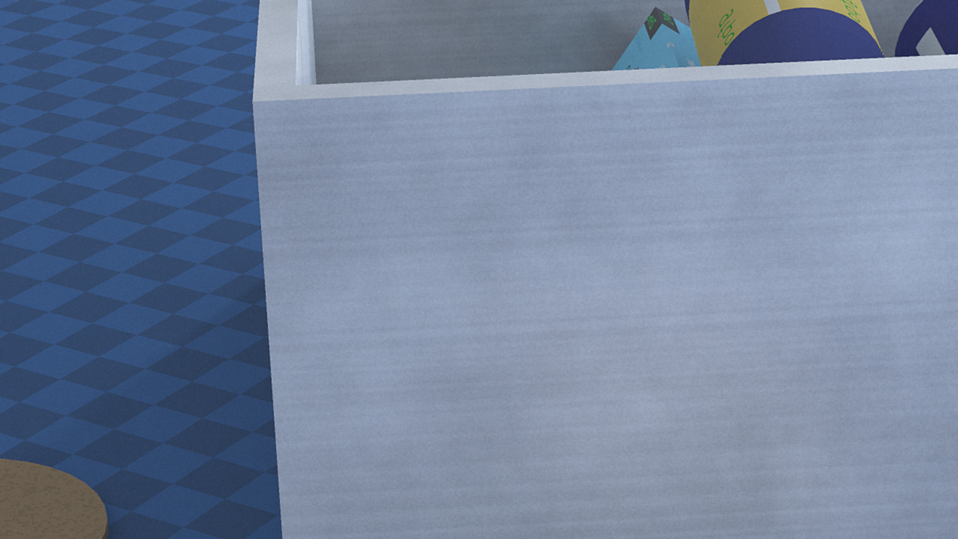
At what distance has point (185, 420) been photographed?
35.48 inches

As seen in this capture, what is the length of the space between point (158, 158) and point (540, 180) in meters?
0.461

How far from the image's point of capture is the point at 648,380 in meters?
0.731

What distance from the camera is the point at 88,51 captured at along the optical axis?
127.9cm

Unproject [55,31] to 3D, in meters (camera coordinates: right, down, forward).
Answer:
(-0.213, -0.120, 1.310)

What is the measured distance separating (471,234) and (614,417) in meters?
0.070

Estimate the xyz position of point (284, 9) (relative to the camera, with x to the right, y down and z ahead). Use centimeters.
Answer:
(-5.7, -7.7, 76.6)

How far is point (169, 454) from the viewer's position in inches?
34.57

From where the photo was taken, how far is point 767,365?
731 mm

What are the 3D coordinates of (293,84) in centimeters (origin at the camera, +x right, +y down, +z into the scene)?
(-5.0, -5.0, 70.4)

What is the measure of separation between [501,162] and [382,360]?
2.62 inches

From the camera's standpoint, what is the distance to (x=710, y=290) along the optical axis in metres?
0.721

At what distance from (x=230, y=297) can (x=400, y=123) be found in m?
0.313

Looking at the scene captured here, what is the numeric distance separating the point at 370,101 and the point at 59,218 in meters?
0.410

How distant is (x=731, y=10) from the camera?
33.09 inches

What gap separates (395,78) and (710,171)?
0.307 m

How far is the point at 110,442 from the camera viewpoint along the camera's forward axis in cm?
88.7

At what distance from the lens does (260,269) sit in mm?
1021
